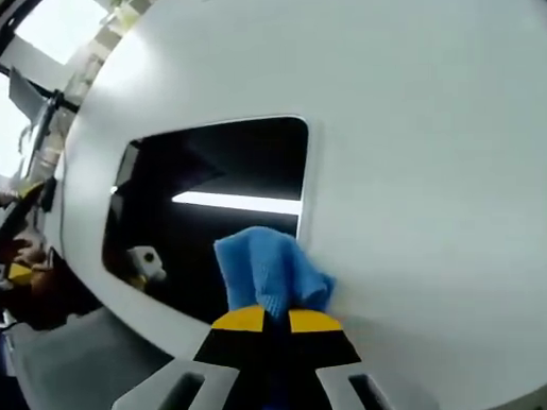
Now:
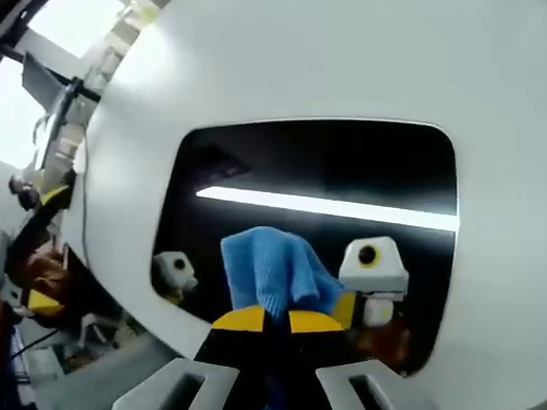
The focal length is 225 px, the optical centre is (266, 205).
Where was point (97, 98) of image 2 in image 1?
[76, 108]
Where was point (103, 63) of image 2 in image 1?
[86, 70]
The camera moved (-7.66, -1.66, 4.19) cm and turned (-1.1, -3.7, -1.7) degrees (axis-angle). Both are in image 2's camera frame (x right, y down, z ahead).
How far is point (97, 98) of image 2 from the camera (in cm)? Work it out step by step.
Same point in image 1: (76, 108)
Lens distortion: too large to triangulate
Estimated depth ≈ 61.8 cm
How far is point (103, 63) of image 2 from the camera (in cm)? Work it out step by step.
Same point in image 1: (86, 70)
Lens distortion: too large to triangulate
Estimated depth ≈ 282.2 cm
